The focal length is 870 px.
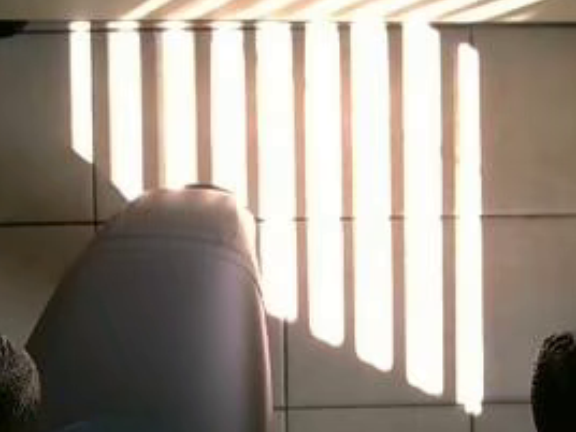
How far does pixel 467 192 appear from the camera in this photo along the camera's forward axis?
34.89 inches

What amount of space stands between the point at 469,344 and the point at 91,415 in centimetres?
71.3

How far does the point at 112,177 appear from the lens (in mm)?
853

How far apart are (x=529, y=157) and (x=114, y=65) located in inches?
16.45

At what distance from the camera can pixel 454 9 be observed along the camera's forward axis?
805 millimetres

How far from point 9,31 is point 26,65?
0.116 ft

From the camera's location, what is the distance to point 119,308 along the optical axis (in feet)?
0.832

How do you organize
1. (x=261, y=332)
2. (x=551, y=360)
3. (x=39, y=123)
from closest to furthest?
(x=551, y=360) → (x=261, y=332) → (x=39, y=123)

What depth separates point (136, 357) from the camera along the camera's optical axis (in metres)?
0.237

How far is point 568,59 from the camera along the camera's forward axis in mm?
900

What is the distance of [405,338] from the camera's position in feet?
2.877

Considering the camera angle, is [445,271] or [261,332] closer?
[261,332]

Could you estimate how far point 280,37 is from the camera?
0.869m

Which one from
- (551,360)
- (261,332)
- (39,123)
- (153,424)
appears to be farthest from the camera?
(39,123)

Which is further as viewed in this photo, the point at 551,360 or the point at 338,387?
the point at 338,387

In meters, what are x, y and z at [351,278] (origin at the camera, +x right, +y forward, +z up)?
(0.062, 0.874, -0.064)

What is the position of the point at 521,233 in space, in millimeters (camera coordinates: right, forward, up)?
(231, 891, -20)

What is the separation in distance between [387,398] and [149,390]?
67.8cm

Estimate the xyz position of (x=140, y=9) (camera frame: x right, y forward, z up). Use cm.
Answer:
(-13.2, 78.9, 18.0)

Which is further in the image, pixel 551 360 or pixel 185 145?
pixel 185 145

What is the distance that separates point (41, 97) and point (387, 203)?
35.3cm

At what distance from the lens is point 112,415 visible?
213mm

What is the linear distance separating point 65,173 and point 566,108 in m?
0.498
